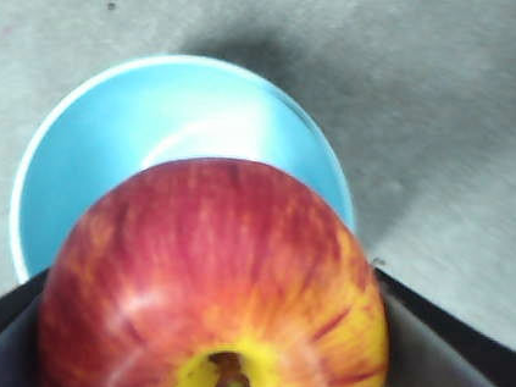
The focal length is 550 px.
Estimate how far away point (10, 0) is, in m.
0.243
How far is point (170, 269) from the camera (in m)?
0.090
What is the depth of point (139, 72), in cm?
18.4
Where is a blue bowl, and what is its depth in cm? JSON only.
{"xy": [156, 109], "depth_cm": 21.6}
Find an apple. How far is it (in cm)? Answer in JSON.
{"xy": [211, 297], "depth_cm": 8.9}
